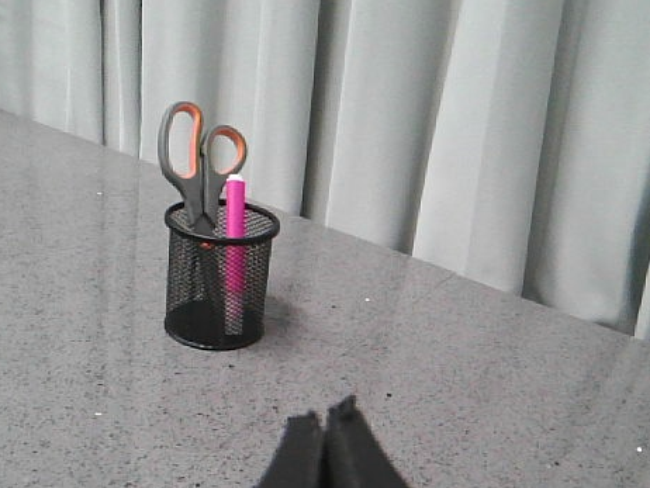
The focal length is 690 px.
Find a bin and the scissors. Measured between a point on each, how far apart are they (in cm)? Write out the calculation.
Bin: pixel (221, 281), depth ≈ 52.8 cm
Scissors: pixel (199, 155), depth ≈ 54.9 cm
Offset across the image ≈ 10.3 cm
Depth offset = 54.9 − 52.8 = 2.1 cm
Total distance = √(offset across the image² + depth offset²) = √(10.3² + 2.1²) = 10.5 cm
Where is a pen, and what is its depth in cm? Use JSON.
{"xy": [235, 211], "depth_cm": 55.5}
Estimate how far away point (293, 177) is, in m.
0.84
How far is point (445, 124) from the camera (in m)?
0.72
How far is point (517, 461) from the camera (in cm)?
46.8
